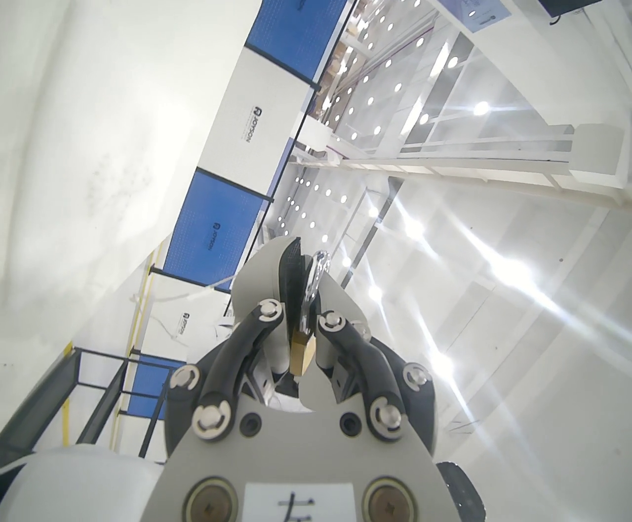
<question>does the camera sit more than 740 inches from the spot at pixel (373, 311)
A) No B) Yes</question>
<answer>A</answer>
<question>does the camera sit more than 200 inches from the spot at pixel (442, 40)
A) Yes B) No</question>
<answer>A</answer>
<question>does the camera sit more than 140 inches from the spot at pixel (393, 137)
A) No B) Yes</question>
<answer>B</answer>
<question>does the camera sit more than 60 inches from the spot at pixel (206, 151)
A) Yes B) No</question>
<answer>A</answer>
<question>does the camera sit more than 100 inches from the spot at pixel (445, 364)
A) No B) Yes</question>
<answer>B</answer>
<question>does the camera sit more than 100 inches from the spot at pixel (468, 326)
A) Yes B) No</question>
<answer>A</answer>
